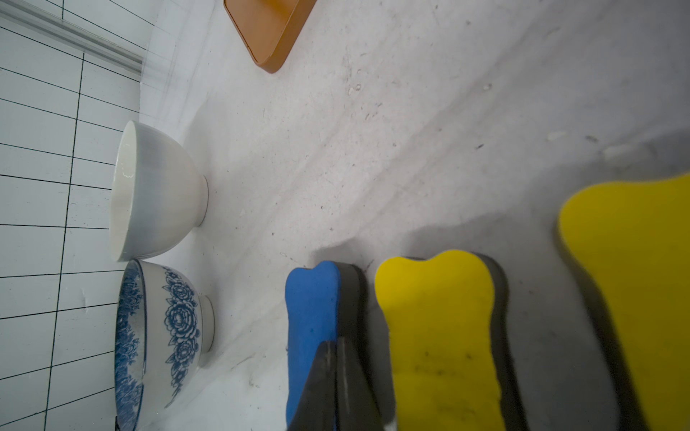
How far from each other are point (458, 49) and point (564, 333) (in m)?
0.098

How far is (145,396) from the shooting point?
0.150m

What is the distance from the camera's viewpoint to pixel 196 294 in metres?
0.203

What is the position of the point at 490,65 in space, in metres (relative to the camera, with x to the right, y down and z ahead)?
(0.056, -0.051, 0.088)

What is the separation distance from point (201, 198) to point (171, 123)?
209 millimetres

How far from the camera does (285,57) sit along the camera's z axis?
0.174 meters

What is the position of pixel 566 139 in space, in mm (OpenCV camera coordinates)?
(69, -21, 73)

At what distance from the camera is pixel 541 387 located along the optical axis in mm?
72

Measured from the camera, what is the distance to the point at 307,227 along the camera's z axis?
0.475 feet

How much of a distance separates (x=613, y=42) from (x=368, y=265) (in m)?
0.103

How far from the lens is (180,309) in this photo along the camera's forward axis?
17.9 centimetres

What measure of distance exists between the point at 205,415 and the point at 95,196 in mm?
521

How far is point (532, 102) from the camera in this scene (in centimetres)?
7.9

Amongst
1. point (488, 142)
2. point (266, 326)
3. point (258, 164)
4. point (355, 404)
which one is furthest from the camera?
point (258, 164)

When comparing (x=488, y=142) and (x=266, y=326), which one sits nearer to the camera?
(x=488, y=142)

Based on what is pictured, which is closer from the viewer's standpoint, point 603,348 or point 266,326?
point 603,348

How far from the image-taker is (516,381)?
2.98 inches
